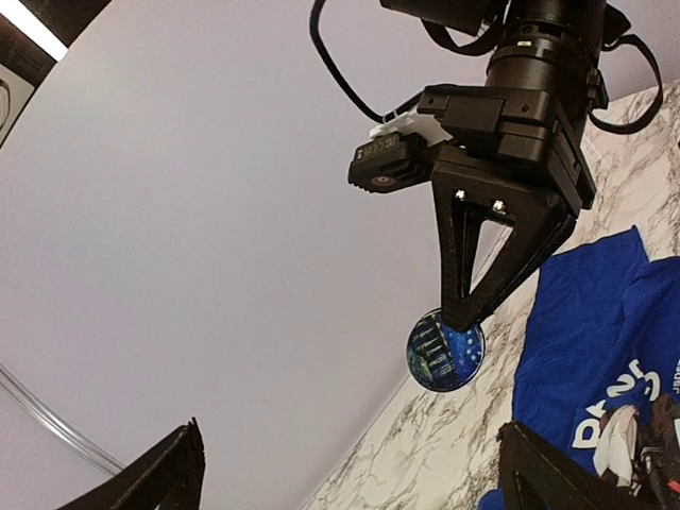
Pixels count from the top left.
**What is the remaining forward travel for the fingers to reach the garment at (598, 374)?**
13.7 centimeters

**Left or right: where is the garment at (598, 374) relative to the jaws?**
right

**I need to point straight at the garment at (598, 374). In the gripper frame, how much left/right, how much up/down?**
23.2 centimeters to the right; 11.9 centimeters down

